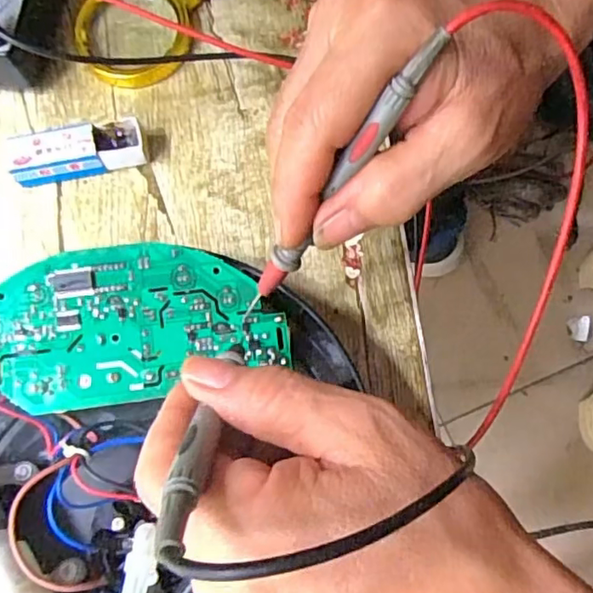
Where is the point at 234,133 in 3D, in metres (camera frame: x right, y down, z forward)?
(-0.036, -0.096, 0.341)

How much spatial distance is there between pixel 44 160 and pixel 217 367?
0.645ft

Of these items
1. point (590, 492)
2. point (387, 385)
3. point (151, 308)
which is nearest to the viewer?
point (151, 308)

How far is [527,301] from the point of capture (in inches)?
31.46

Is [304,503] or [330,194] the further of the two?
[330,194]

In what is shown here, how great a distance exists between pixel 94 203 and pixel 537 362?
2.093ft

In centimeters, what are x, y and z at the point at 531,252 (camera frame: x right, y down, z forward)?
(33.1, -6.2, 80.2)

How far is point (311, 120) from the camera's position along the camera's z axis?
0.647 ft

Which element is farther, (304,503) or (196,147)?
(196,147)

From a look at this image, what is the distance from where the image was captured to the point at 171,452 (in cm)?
17.2

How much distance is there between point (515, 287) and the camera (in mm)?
799

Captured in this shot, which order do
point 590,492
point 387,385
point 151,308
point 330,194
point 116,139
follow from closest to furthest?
point 330,194
point 151,308
point 387,385
point 116,139
point 590,492

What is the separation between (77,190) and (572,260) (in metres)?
0.697

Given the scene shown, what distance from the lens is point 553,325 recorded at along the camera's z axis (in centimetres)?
78.3

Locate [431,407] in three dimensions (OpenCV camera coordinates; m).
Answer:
(0.070, 0.057, 0.295)

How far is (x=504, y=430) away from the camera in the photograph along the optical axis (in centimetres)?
73.3

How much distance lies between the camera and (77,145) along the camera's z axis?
319 millimetres

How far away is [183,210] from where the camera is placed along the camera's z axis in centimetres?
33.0

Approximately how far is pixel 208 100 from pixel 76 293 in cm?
14.6

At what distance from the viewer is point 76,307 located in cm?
27.3

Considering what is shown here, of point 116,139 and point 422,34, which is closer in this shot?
point 422,34

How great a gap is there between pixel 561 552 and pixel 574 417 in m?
0.170
